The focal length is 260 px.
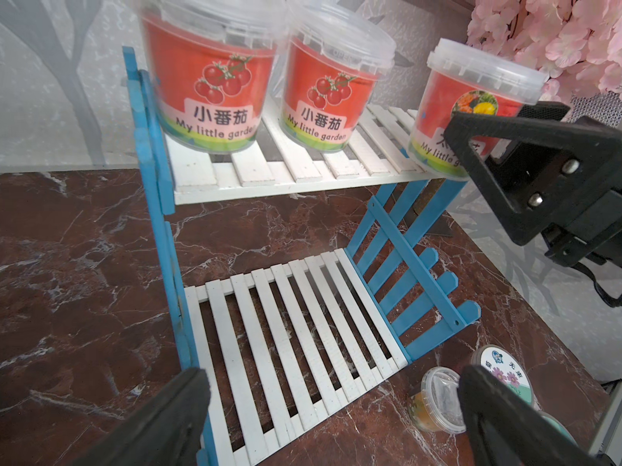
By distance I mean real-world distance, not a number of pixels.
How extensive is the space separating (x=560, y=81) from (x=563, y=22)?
0.255 feet

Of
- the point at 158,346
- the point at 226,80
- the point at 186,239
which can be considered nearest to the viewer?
the point at 226,80

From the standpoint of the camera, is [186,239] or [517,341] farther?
[517,341]

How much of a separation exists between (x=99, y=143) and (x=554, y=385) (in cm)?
91.6

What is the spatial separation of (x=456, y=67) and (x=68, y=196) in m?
0.54

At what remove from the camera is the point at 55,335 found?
0.32 meters

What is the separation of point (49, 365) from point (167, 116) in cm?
32.0

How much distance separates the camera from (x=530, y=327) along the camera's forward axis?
0.52 meters

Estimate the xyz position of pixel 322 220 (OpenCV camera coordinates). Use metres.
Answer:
(0.026, -0.024, 0.552)

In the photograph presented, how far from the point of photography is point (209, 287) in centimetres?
37.7

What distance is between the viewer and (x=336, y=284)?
1.439ft

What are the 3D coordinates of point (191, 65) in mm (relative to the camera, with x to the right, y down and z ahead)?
(-50, -67, 116)

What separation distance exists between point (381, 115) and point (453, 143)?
0.13m

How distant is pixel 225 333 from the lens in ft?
1.13

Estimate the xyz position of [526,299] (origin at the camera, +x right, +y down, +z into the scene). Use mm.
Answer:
(558, 163, 632)

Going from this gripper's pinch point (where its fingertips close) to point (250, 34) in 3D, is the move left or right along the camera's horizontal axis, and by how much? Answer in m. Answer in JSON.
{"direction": "left", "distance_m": 0.033}

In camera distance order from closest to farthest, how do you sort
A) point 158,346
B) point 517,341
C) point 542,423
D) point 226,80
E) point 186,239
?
point 542,423 → point 226,80 → point 158,346 → point 186,239 → point 517,341

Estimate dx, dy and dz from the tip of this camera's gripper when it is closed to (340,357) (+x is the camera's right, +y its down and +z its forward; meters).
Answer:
(0.034, 0.113, 0.267)

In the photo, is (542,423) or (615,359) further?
(615,359)

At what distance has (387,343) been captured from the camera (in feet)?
1.30

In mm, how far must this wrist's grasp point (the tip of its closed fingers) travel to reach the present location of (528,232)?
135

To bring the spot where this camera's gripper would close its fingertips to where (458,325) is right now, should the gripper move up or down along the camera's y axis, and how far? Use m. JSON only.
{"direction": "down", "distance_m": 0.054}

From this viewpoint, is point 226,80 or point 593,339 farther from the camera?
point 593,339

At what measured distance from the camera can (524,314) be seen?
0.54m

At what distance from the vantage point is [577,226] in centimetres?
13.0

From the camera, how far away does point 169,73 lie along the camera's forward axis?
0.12 meters

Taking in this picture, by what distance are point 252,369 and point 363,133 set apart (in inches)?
11.72
